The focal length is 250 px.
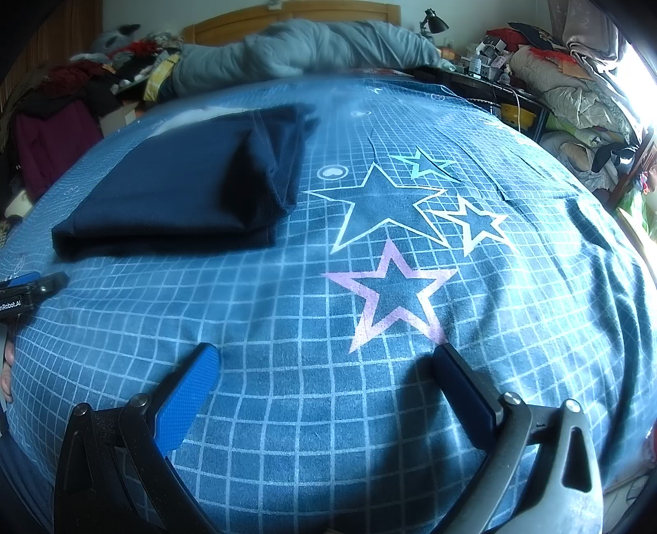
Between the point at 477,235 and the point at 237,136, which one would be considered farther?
the point at 237,136

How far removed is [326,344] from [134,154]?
313 mm

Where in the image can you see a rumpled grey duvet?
(307, 49)

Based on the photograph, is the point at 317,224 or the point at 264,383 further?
the point at 317,224

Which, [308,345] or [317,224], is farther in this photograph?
[317,224]

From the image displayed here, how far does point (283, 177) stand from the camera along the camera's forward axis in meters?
0.167

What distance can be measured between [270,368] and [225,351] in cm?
2.5

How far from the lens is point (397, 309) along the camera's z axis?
0.125 m

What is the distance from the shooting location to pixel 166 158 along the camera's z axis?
0.189m

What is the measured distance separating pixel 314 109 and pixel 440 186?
12.63 inches

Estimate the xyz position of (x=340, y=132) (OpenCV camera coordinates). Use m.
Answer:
(0.018, -0.184, 0.289)

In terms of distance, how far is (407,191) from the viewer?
0.629 ft

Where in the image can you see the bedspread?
(287, 403)

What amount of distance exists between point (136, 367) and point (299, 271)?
11.1cm

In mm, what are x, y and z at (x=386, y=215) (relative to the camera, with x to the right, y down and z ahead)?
(43, -42, 173)

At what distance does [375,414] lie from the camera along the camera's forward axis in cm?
9.3

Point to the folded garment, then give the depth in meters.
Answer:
[176, 189], 0.161 meters

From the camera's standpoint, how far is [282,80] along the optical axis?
76.1 centimetres

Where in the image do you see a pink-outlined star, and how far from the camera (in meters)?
[392,288], 0.134 meters

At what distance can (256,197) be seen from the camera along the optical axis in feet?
0.475

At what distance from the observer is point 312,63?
854 mm
